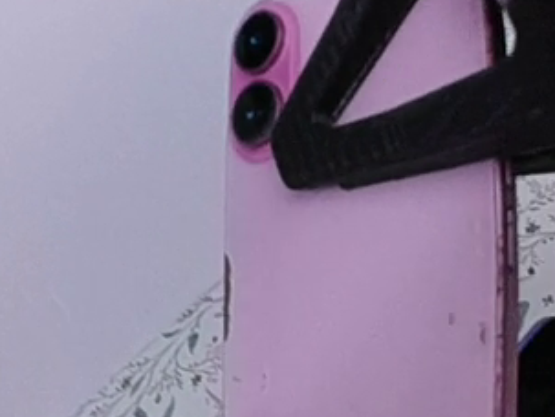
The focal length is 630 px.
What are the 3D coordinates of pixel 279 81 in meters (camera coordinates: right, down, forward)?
(0.000, -0.029, 0.139)

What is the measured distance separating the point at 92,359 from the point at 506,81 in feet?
2.21

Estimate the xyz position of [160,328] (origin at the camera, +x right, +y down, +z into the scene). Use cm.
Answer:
(-13.7, 13.9, 71.0)

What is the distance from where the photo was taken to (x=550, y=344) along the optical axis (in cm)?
25.0

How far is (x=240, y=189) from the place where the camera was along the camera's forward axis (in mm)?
146

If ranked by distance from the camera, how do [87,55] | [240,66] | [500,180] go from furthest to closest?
[87,55] → [240,66] → [500,180]

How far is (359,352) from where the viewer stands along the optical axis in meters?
0.12

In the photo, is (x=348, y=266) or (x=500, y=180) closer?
(x=500, y=180)

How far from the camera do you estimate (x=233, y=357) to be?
0.14 m

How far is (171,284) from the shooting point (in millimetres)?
705

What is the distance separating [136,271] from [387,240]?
59.9 centimetres

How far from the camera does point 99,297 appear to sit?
66.9 centimetres

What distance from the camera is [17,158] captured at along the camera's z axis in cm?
60.0

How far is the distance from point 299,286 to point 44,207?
55.2 cm

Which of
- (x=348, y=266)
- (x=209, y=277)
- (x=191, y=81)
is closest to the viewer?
(x=348, y=266)

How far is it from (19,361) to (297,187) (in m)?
0.62

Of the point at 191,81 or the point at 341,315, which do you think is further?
the point at 191,81

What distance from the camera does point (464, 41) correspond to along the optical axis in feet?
0.34

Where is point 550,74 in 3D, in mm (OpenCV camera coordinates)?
(36, -18, 76)

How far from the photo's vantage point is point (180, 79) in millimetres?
658

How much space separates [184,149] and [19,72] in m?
0.20

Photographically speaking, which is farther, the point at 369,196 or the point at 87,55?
the point at 87,55

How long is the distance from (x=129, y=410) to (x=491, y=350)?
59.6cm
